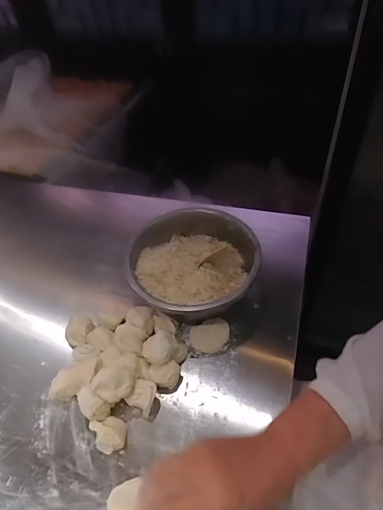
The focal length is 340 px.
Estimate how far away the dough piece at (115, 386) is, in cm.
43.4
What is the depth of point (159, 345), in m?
0.446
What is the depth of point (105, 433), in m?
0.404
